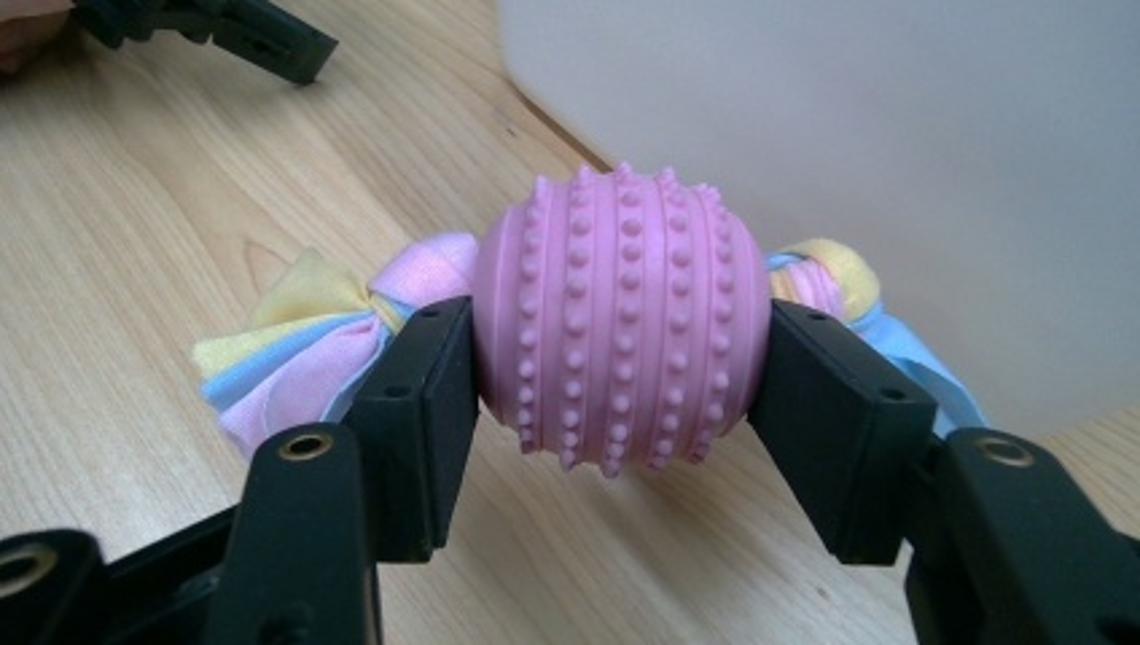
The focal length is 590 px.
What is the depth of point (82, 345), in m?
0.180
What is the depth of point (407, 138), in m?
0.234
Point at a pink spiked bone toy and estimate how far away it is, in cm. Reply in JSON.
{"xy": [619, 272], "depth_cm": 8.8}
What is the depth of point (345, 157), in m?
0.227
